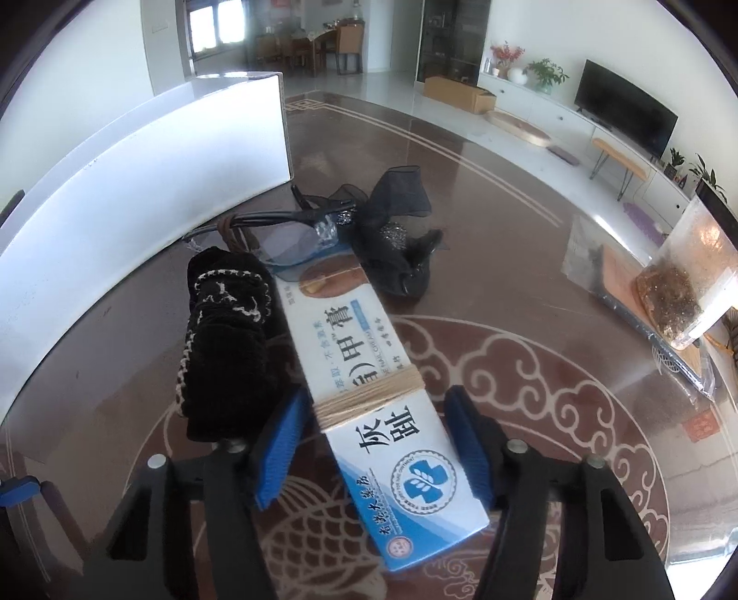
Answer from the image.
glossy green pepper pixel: no glossy green pepper in view
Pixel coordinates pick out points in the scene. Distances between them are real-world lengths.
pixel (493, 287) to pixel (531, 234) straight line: 8.2 centimeters
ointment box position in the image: (411, 469)
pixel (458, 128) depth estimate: 172.4 centimeters
